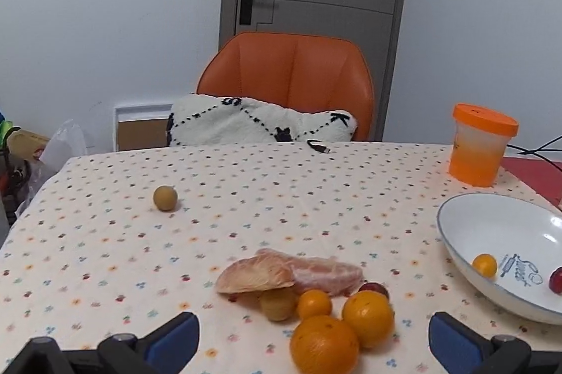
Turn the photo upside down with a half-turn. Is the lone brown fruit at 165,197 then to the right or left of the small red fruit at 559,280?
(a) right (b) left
a

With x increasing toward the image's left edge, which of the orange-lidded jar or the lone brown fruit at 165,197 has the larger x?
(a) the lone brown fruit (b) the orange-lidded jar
a

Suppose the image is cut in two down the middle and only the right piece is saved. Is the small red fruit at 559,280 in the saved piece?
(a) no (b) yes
b

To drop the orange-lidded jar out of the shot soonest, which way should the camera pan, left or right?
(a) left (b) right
a

